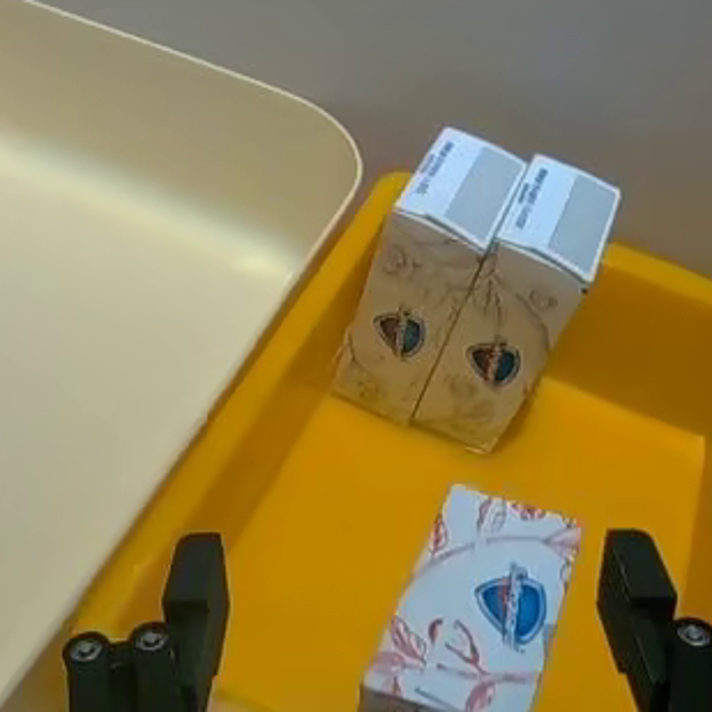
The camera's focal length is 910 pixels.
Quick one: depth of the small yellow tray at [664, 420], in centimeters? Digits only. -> 39.3
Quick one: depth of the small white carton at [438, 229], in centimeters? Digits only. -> 29.9
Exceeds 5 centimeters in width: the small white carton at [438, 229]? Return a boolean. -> false
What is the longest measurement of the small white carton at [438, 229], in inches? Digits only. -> 4.4
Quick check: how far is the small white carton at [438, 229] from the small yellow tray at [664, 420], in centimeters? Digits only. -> 15.7
